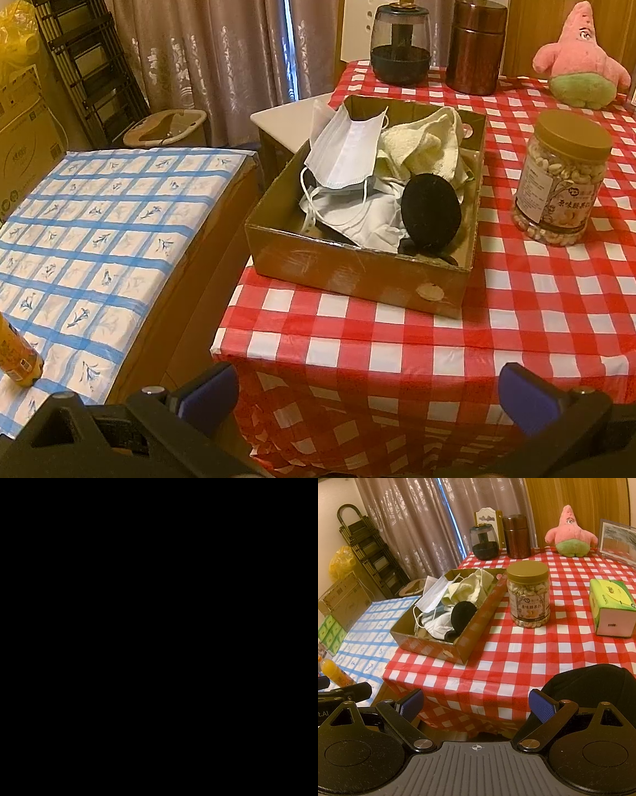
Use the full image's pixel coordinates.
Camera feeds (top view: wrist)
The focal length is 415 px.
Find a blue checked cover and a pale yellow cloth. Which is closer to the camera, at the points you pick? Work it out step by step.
Blue checked cover: pixel (75, 225), depth ≈ 93.5 cm
Pale yellow cloth: pixel (425, 142), depth ≈ 44.3 cm
Comparison: 44.3 < 93.5
Answer: pale yellow cloth
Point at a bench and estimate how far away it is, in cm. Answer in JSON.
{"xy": [75, 257], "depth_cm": 84.5}
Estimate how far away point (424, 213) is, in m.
0.433
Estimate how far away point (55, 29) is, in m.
1.267
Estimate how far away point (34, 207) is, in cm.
101.4
